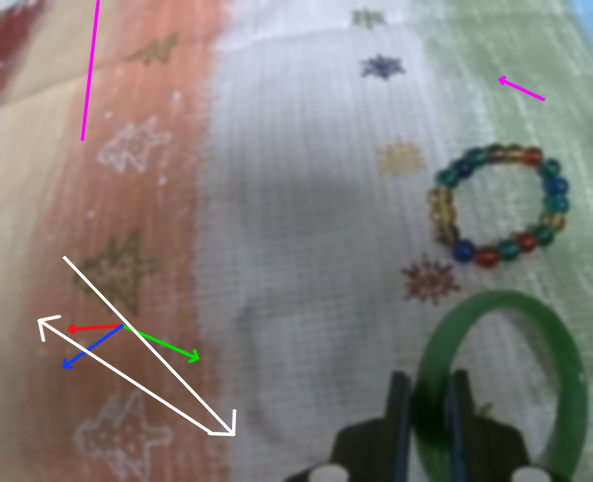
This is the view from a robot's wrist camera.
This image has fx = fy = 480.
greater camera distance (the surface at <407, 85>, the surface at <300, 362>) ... the surface at <407, 85>
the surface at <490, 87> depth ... 22.5 cm
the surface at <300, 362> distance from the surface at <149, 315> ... 6.7 cm
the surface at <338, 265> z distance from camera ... 19.0 cm
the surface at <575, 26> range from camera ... 24.6 cm
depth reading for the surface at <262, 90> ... 24.5 cm
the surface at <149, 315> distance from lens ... 19.2 cm
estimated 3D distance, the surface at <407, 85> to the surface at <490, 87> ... 4.3 cm
